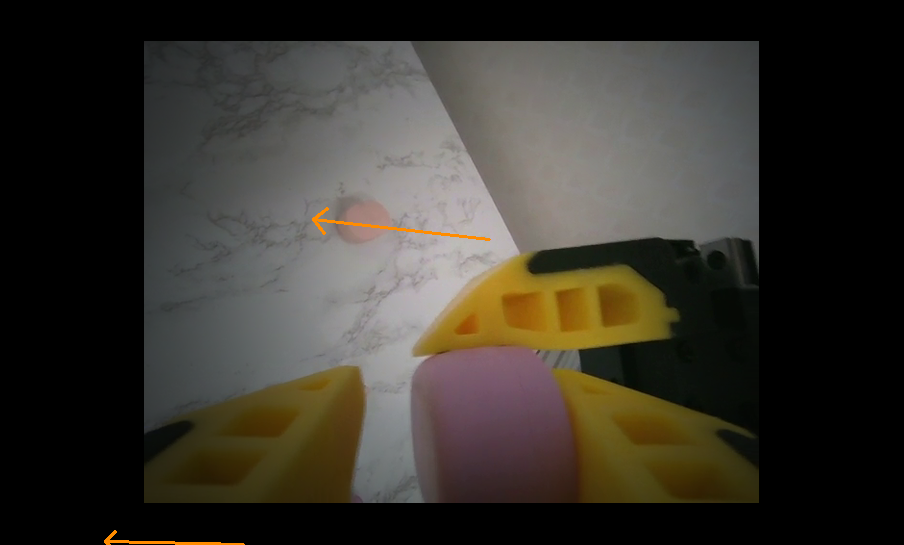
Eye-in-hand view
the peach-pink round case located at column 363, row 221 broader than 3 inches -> no
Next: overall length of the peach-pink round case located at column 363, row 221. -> I'd guess 2 inches.
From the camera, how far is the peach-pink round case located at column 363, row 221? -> Roughly 16 inches from the viewpoint.
